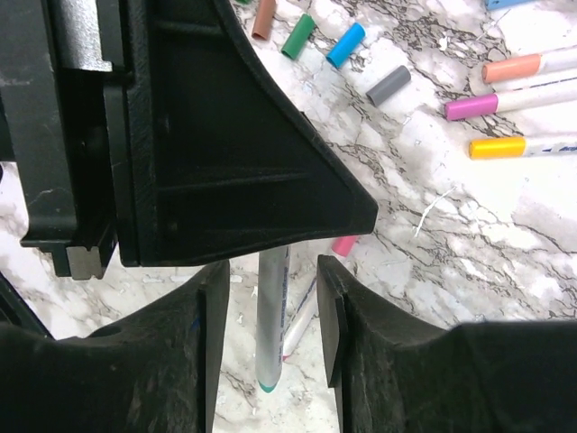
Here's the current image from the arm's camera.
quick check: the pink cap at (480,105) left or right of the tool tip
right
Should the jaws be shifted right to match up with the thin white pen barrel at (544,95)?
yes
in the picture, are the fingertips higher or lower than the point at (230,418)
higher
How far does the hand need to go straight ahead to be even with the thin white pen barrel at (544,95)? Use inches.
4.5 inches
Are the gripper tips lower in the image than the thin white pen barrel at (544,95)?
yes
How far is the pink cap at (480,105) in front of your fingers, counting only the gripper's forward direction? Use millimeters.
118 millimeters
